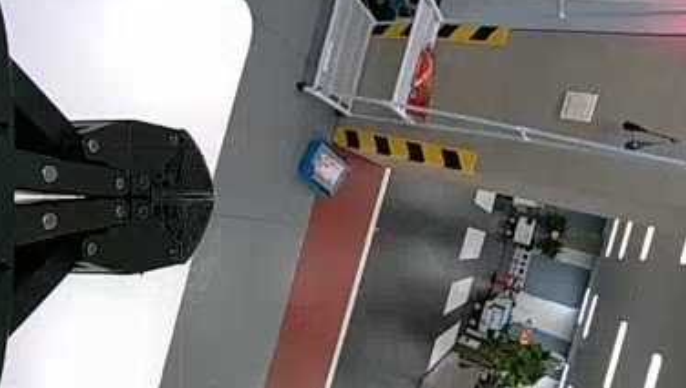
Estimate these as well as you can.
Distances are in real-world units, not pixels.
What's the length of the vector from the spot at (566, 312) to the spot at (409, 347)? 10.55 m
How far away does the spot at (205, 368) sit from the point where this was shot? 1.79 m
Compute the depth of the spot at (473, 130) in camera coordinates. 1.85 m
With the spot at (654, 159) as zero, what's the depth of the spot at (566, 312)? 11.58 m
For this photo, is the spot at (482, 254) or the spot at (409, 347) closer to the camera? The spot at (409, 347)
What is the direct line distance between the spot at (528, 370) and the spot at (205, 368)? 8.09 m
What is the distance between the camera and the spot at (528, 370)? 7.96 m
